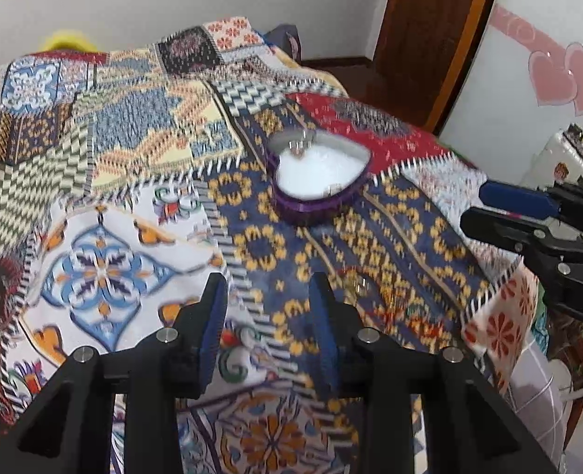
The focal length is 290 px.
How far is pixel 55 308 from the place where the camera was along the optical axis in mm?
132

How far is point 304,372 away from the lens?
165 mm

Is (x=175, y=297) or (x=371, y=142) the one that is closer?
(x=175, y=297)

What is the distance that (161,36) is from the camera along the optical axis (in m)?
1.025

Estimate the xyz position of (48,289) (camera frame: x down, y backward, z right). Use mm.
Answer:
(41, -141, -164)

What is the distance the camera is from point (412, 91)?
169.5cm

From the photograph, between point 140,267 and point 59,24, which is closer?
point 140,267

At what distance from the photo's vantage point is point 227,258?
0.216m

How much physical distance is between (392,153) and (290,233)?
161 millimetres

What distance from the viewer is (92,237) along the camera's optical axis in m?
0.183

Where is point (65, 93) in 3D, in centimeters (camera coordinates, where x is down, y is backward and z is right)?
(-26.7, -36.9, -43.2)

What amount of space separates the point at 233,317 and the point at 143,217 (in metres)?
0.124

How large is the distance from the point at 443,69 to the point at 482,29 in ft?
2.490

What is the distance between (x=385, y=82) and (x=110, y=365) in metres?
2.299

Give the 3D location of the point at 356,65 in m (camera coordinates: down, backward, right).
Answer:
(-1.330, -1.923, 0.541)

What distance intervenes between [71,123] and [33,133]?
0.286 feet

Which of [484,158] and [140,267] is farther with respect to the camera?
[484,158]

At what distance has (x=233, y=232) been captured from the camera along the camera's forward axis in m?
0.231

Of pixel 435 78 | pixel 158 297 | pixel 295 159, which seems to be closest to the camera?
pixel 158 297

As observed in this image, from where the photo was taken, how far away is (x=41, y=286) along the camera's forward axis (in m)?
0.144

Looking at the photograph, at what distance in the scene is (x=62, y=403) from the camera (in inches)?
1.82

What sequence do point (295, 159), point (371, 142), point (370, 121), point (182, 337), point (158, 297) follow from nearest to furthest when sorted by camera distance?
point (182, 337)
point (158, 297)
point (295, 159)
point (371, 142)
point (370, 121)
